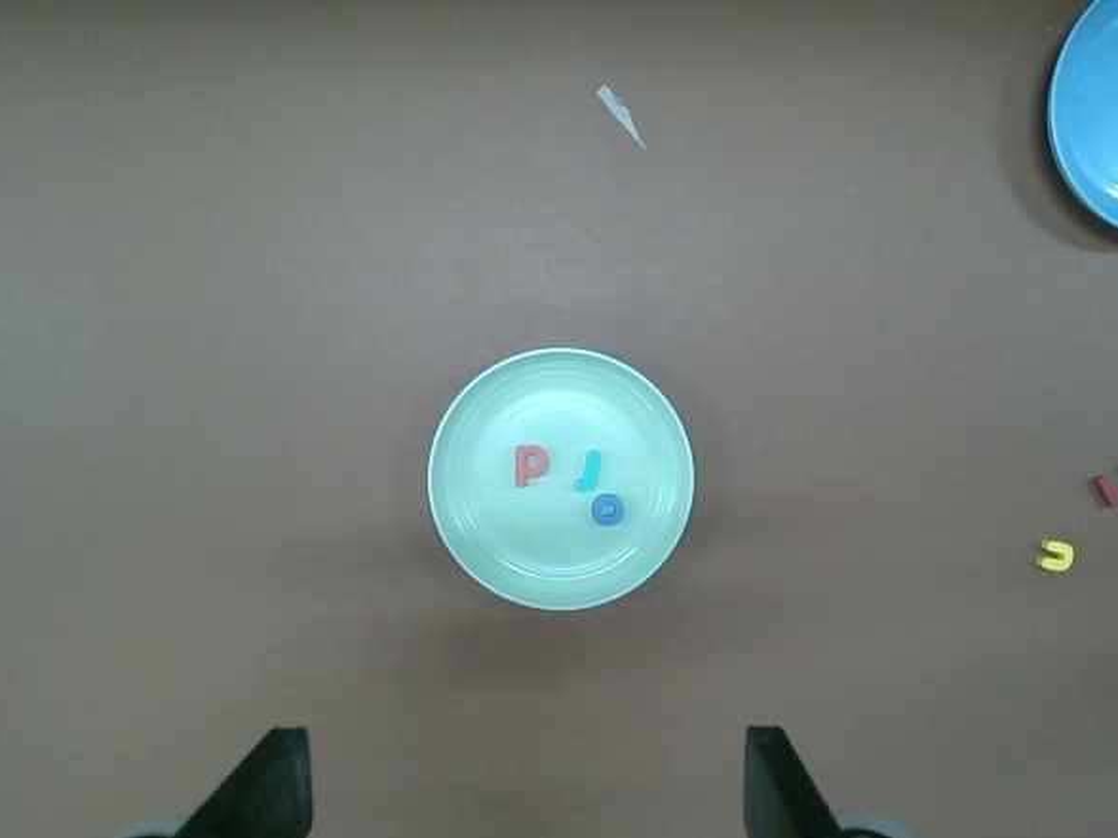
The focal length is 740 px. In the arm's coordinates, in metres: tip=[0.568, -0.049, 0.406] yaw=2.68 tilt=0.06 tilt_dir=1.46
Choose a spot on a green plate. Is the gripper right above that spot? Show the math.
Green plate: pixel (559, 470)
Spot straight below the gripper: (551, 468)
Gap right in the picture ≈ 0.006 m
Gap up in the picture ≈ -0.001 m
Picture right, in the arm's axes = (cos(yaw), sin(yaw)) = (cos(2.68), sin(2.68)) = (-0.895, 0.445)
Picture up, in the arm's axes = (-sin(yaw), cos(yaw)) = (-0.445, -0.895)
Move = gap right · picture right + gap up · picture up = 0.006 · (-0.895, 0.445) + (-0.001) · (-0.445, -0.895) = (-0.005, 0.004) m
Goal = tip + move = (0.568, -0.049) + (-0.005, 0.004) = (0.563, -0.045) m
Length of the move = √((-0.005)² + 0.004²) = 0.006 m
Lined up (within 0.02 m)? 0.006 < 0.02, so yes
